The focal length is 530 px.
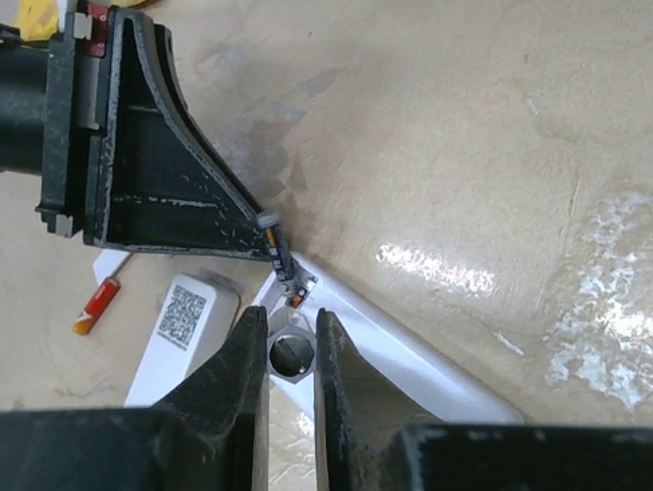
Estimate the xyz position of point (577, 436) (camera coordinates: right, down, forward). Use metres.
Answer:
(0.016, 0.012, 0.034)

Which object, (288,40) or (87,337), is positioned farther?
(87,337)

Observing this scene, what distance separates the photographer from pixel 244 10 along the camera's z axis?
13.57 inches

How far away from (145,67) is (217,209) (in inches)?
2.63

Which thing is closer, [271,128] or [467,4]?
[467,4]

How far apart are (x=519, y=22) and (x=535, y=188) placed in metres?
0.080

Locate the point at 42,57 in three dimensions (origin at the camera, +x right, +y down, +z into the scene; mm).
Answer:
(-121, -80, 219)

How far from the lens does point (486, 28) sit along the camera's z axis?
0.809 ft

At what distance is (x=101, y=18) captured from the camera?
20.4cm

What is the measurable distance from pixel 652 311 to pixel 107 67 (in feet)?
0.727

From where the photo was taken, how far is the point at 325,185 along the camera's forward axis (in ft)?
0.887

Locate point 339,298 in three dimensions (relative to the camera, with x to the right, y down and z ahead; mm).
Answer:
(6, 23, 228)

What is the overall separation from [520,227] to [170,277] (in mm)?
199

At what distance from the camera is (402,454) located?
0.127ft

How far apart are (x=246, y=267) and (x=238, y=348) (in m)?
0.172

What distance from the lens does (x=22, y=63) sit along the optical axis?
214 millimetres

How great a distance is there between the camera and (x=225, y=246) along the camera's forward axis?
244mm

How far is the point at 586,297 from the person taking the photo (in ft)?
0.636

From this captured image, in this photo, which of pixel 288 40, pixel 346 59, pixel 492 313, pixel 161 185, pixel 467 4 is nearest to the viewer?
pixel 492 313

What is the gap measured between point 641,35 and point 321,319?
0.569 feet

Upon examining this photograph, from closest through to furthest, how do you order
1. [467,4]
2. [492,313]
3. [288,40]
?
[492,313] → [467,4] → [288,40]

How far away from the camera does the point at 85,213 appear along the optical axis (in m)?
0.219
